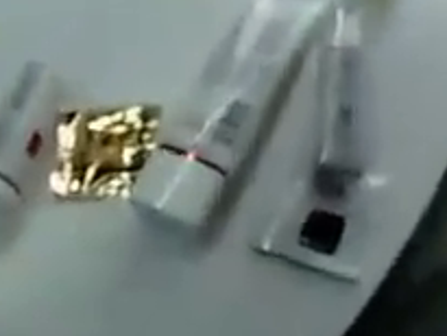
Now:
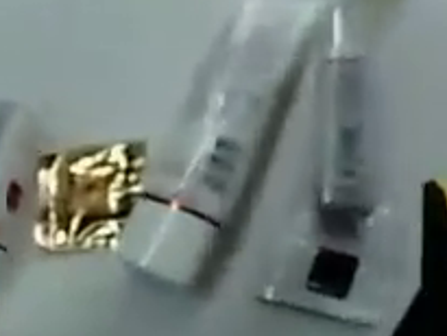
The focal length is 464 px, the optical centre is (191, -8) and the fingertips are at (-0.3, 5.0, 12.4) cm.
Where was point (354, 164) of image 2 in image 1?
[349, 138]
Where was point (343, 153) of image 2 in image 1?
[341, 127]
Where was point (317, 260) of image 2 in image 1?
[309, 218]
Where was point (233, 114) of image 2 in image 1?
[247, 83]
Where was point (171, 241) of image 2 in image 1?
[184, 187]
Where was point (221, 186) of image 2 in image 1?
[232, 143]
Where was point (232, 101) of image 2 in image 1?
[245, 73]
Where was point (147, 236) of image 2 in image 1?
[162, 183]
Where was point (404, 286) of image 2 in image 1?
[386, 249]
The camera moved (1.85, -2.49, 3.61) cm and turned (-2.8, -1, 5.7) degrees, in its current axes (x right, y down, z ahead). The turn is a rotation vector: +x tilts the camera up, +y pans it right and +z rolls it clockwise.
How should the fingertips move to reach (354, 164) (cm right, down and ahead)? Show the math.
In image 1: (349, 138)
Lens distortion: too large to triangulate
Estimated depth ≈ 19.2 cm
Right of the camera ≈ 7.4 cm
Down from the camera ≈ 7.9 cm
From the fingertips = (right, down, depth) − fingertips = (7.4, 7.9, 19.2) − (-0.3, 5.0, 12.4) = (7.7, 2.9, 6.8) cm
Between the fingers? no
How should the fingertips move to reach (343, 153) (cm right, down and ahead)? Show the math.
In image 1: (341, 127)
Lens distortion: too large to triangulate
Estimated depth ≈ 19.8 cm
Right of the camera ≈ 7.0 cm
Down from the camera ≈ 7.5 cm
From the fingertips = (right, down, depth) − fingertips = (7.0, 7.5, 19.8) − (-0.3, 5.0, 12.4) = (7.3, 2.5, 7.4) cm
Between the fingers? no
